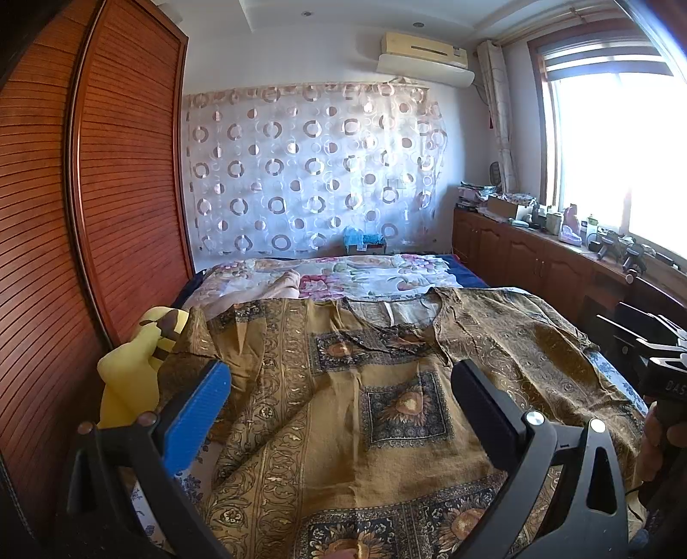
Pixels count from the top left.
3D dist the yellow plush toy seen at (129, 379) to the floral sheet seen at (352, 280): 1.1 metres
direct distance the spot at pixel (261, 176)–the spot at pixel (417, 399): 2.1 metres
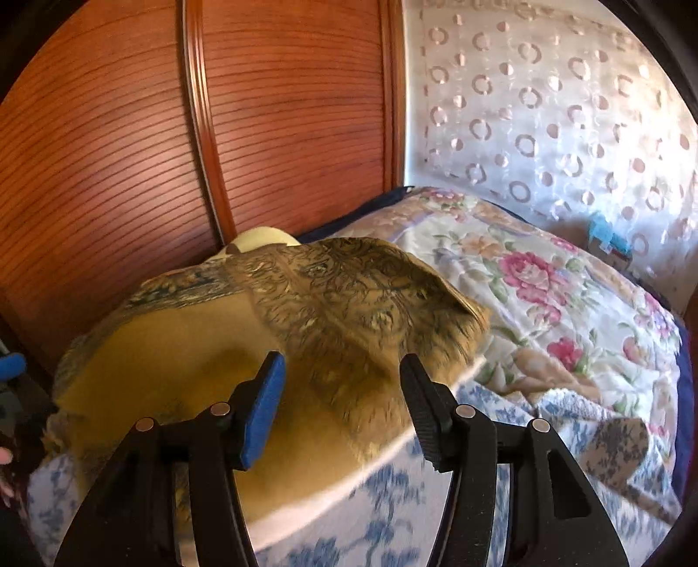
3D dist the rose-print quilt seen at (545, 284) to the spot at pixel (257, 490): 0.9 metres
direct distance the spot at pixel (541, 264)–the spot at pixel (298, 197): 0.8 metres
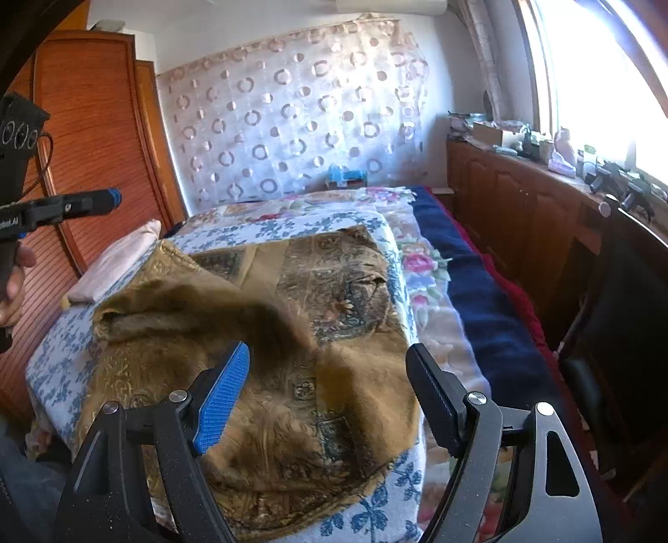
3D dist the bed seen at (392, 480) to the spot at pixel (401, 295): 0.2 metres
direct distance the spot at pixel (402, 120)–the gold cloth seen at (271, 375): 2.1 metres
